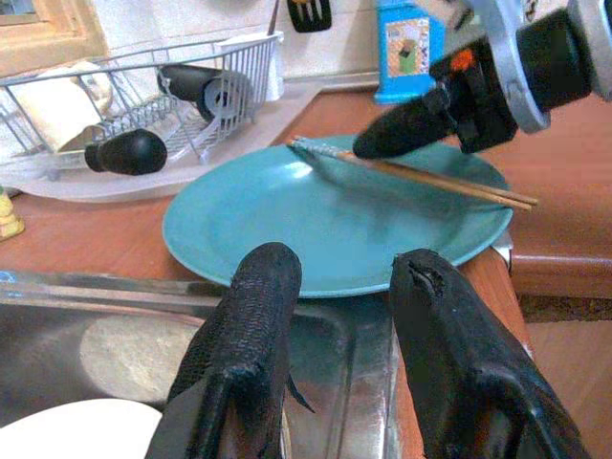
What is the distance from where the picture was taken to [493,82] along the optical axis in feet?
0.671

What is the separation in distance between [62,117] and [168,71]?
186 millimetres

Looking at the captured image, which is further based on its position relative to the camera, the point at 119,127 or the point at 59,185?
the point at 119,127

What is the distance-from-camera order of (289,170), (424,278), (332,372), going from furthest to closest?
(289,170), (332,372), (424,278)

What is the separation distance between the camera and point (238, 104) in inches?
20.80

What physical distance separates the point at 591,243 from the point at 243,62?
1.460ft

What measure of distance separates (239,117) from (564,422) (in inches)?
20.87

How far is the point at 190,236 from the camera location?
0.256 m

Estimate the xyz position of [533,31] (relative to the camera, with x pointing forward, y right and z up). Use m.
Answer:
(0.193, 0.115, 0.101)

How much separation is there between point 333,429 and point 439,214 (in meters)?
0.166

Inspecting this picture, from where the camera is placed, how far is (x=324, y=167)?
0.352m

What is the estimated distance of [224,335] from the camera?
64 millimetres

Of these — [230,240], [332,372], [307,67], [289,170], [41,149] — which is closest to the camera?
[332,372]

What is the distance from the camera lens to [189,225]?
0.883 feet

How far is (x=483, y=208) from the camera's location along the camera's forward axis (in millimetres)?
241

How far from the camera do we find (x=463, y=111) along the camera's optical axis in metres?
0.221

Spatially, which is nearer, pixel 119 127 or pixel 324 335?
pixel 324 335

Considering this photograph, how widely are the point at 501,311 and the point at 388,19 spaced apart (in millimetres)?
505

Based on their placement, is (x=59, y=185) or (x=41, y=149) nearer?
(x=59, y=185)

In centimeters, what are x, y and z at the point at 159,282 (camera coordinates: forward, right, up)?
(25.9, -9.9, -3.6)

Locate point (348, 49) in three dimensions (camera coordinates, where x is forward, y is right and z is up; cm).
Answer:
(71.8, 7.9, 33.7)

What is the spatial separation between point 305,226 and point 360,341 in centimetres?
11.4

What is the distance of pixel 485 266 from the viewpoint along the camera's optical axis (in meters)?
0.236
